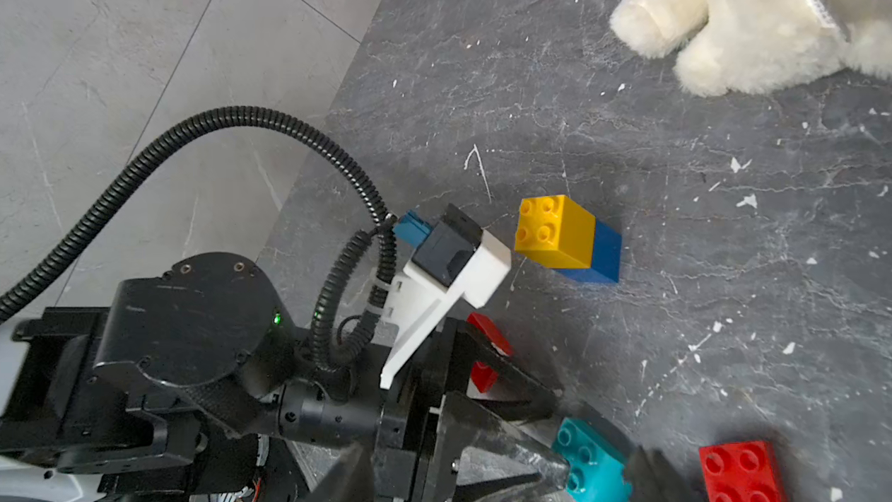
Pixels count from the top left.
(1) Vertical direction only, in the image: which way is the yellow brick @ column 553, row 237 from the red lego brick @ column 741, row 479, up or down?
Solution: Up
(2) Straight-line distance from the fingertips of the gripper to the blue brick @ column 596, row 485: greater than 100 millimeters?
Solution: Yes
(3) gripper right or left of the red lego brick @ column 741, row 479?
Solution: Left
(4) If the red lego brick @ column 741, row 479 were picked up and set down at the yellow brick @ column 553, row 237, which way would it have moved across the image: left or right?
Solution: Left
